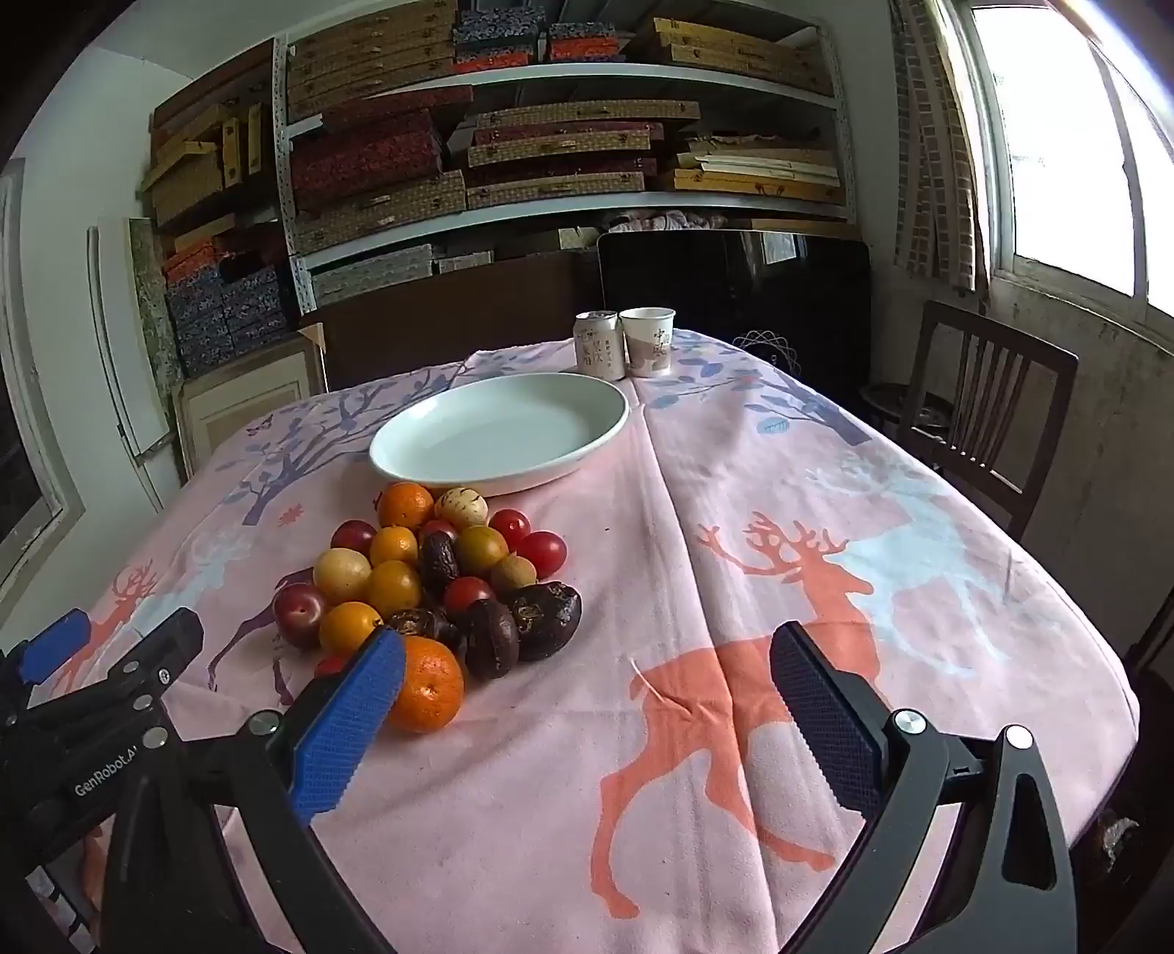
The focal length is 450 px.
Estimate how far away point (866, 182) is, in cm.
111.1
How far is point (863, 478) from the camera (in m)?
0.327
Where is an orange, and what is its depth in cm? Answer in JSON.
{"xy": [430, 697], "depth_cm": 18.1}
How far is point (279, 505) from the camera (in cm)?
40.2
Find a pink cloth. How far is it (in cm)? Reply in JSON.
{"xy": [629, 793], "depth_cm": 16.0}
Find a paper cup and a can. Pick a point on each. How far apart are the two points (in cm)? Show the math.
Paper cup: at (646, 326), depth ≈ 53.8 cm
Can: at (596, 329), depth ≈ 54.1 cm
Offset in the image plane ≈ 6.2 cm
Depth offset = 54.1 - 53.8 = 0.3 cm
Total distance = sqrt(offset in the image plane^2 + depth offset^2) = sqrt(6.2^2 + 0.3^2) = 6.2 cm
